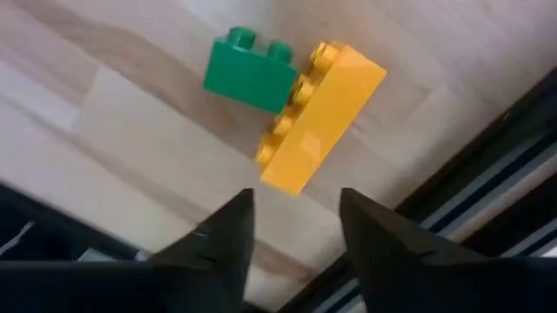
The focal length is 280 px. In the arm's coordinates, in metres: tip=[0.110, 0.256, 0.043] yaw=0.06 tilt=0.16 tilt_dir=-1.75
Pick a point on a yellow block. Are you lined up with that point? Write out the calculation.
Yellow block: pixel (333, 91)
Going straight down, the gripper lands at: (302, 171)
Error right in the picture ≈ 0.010 m
Error up in the picture ≈ 0.037 m
Picture right, in the arm's axes = (cos(yaw), sin(yaw)) = (cos(0.06), sin(0.06)) = (0.998, 0.060)
Picture up, in the arm's axes = (-sin(yaw), cos(yaw)) = (-0.060, 0.998)
Move = error right × picture right + error up × picture up = 0.010 × (0.998, 0.060) + 0.037 × (-0.060, 0.998) = (0.008, 0.038) m
Goal = tip + move = (0.110, 0.256) + (0.008, 0.038) = (0.118, 0.294) m
Distance to move = √(0.008² + 0.038²) = 0.039 m
Lined up (within 0.02 m)? 0.039 ≥ 0.02, so no
